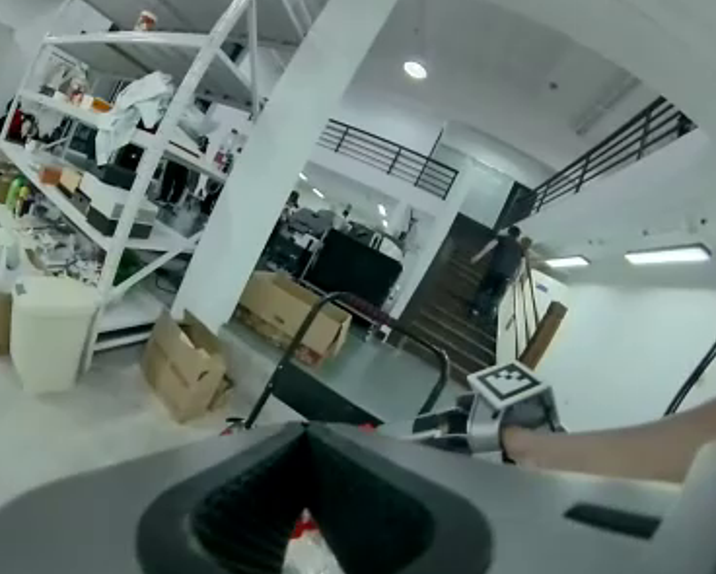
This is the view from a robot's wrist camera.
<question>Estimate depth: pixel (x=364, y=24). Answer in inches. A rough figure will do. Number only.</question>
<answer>49</answer>
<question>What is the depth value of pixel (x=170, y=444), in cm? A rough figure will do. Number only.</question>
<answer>94</answer>
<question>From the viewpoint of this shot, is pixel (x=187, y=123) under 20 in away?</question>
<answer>No.</answer>
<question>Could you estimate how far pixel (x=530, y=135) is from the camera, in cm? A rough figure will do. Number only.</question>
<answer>612</answer>
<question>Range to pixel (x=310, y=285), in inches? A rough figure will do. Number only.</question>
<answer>114</answer>
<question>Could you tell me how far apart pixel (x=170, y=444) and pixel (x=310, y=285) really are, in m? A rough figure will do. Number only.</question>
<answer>2.09</answer>
